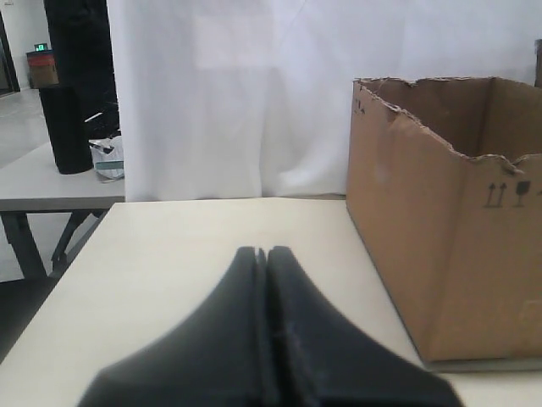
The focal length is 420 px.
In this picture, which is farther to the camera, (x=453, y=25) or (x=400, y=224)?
(x=453, y=25)

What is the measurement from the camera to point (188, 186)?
0.704m

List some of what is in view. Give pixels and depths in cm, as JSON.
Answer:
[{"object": "wider box", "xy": [457, 255], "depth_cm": 30.6}]

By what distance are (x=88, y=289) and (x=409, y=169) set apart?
15.03 inches

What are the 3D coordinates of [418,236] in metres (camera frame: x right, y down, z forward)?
(0.127, 0.044, 0.356)

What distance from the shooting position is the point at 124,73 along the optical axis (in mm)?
619

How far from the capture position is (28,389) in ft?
1.206

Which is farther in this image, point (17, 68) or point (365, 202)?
point (17, 68)

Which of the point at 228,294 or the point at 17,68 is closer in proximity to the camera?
the point at 228,294

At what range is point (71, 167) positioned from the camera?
0.957 meters

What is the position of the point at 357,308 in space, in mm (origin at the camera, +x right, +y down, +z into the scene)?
(93, 130, 442)

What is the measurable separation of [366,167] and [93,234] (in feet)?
1.317

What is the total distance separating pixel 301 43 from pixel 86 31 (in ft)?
2.411

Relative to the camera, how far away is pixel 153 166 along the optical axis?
68.6 centimetres

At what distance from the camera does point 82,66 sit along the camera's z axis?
44.65 inches

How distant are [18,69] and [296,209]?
18.322ft

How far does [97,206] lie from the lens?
2.725ft

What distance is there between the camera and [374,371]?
2.41 inches
